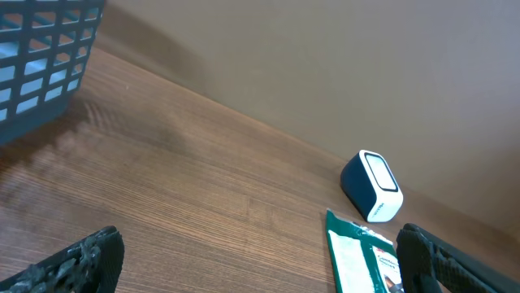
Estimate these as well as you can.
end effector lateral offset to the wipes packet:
14.7 centimeters to the right
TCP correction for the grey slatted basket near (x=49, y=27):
18.4 centimeters to the left, then 6.6 centimeters up
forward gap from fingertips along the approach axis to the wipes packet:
19.8 centimeters
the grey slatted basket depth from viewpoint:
22.8 centimeters
